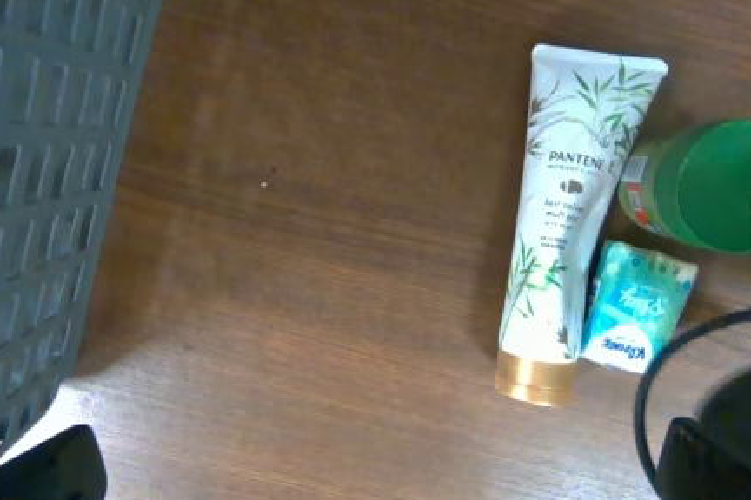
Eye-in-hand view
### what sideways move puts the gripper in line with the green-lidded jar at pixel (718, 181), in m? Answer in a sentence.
The side-to-side move that centers the gripper on the green-lidded jar at pixel (718, 181) is 0.162 m to the right.

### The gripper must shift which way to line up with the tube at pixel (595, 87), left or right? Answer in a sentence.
Compared with the jaws, the tube at pixel (595, 87) is off to the right.

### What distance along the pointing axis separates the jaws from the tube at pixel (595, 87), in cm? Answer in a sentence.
Looking down the gripper's axis, the fingertips are behind the tube at pixel (595, 87) by 26.5 cm.

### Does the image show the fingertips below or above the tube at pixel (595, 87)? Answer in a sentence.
In the image, the fingertips are below the tube at pixel (595, 87).

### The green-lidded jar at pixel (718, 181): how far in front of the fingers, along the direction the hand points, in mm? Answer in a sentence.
The gripper's remaining advance to be level with the green-lidded jar at pixel (718, 181) is 191 mm.

